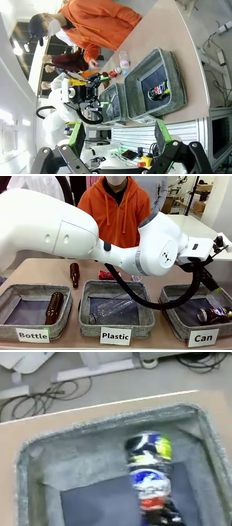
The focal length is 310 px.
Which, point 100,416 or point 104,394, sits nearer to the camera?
point 100,416

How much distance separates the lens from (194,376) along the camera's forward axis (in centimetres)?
148.0

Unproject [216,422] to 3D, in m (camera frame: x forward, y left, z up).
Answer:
(0.413, -0.140, 0.024)

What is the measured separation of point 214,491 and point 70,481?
17.5cm

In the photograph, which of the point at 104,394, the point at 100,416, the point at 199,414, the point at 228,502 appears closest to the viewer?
the point at 228,502

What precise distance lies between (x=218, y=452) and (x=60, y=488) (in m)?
0.193

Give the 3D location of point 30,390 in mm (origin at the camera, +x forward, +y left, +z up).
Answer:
(1581, 453, 255)

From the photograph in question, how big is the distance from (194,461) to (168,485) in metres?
0.061

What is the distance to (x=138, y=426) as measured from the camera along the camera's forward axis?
0.354 meters

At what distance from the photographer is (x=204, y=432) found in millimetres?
343

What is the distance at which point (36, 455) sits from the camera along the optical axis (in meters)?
0.354

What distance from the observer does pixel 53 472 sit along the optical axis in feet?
1.244

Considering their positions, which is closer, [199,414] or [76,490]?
[199,414]

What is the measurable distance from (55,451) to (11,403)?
1.310 metres

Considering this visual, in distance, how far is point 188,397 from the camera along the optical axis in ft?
1.435

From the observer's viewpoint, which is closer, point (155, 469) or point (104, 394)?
point (155, 469)

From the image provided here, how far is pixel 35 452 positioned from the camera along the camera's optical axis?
0.351 meters

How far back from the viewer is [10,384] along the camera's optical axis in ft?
5.336

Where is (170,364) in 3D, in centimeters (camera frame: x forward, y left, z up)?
(153.6, -27.4, 38.3)

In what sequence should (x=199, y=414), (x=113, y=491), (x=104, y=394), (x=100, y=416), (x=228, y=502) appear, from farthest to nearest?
(x=104, y=394) > (x=100, y=416) > (x=113, y=491) > (x=199, y=414) > (x=228, y=502)

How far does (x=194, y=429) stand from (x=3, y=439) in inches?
10.94

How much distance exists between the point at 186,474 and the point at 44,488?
6.89 inches

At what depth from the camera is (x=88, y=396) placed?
4.943ft
